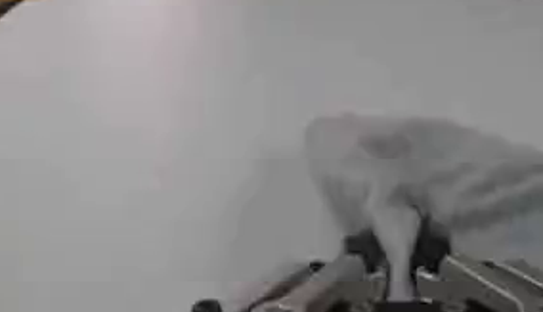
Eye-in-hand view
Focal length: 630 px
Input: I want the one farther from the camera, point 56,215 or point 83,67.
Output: point 83,67
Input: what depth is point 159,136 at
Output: 304 millimeters
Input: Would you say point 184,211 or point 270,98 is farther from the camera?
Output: point 270,98
